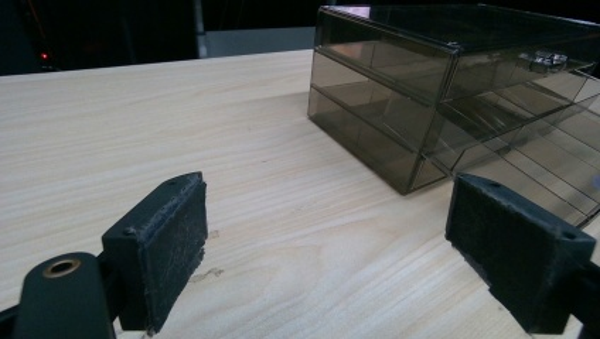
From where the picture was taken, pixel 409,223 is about 8.3 in away.
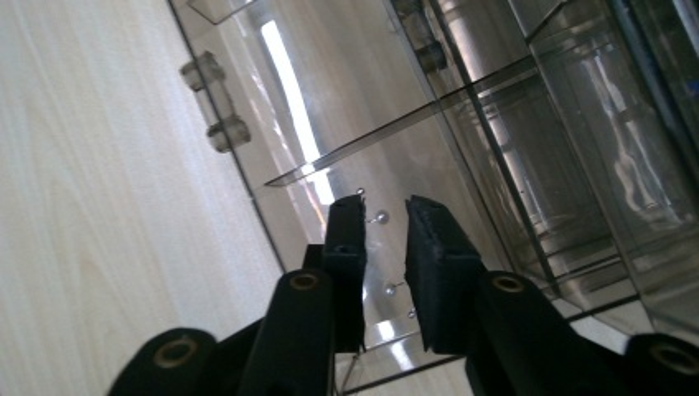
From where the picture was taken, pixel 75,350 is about 7.1 in away.
